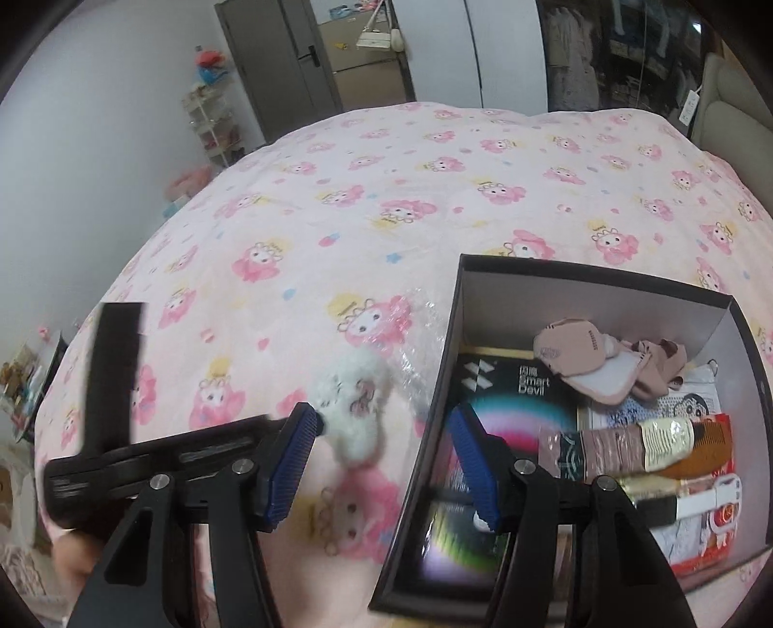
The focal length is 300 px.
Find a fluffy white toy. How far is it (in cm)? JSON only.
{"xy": [352, 391], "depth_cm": 23.7}
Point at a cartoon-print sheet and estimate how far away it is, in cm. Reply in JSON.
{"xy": [307, 253], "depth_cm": 41.7}
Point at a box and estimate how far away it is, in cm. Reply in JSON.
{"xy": [506, 299], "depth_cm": 24.0}
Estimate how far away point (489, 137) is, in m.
0.581
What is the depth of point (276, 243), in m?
0.435
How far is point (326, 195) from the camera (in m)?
0.535
